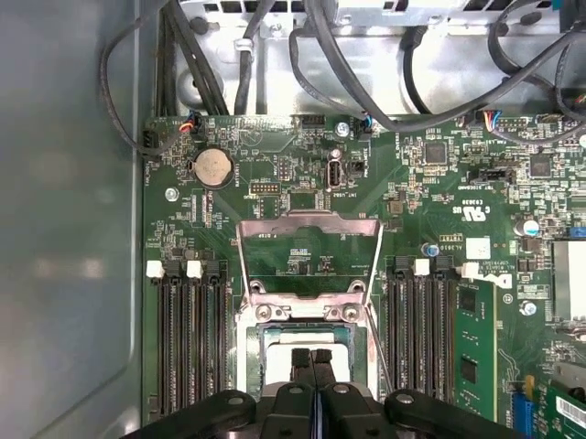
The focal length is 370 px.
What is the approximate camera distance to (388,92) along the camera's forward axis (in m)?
0.215

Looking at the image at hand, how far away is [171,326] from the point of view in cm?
19.7

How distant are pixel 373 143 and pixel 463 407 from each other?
14.5 centimetres

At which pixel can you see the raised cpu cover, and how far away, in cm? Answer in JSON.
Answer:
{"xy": [309, 224], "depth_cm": 19.2}

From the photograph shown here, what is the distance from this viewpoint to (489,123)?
18.2 centimetres

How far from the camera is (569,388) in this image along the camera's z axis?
0.163m

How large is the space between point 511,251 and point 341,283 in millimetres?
95

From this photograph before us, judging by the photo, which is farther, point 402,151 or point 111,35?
point 402,151

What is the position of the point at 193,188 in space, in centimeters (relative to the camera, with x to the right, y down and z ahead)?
(-5.4, -1.9, 20.1)

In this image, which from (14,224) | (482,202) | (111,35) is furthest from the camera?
(482,202)

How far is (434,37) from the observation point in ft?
0.711

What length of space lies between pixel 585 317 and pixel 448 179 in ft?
0.327

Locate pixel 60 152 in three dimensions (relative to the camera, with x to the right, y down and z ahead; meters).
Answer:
(-0.086, -0.027, 0.135)

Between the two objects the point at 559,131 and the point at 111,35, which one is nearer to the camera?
the point at 111,35

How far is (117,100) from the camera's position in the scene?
178 millimetres

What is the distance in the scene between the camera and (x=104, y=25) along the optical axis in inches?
6.53

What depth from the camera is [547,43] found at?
21.7 centimetres

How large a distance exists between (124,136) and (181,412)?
0.128 meters
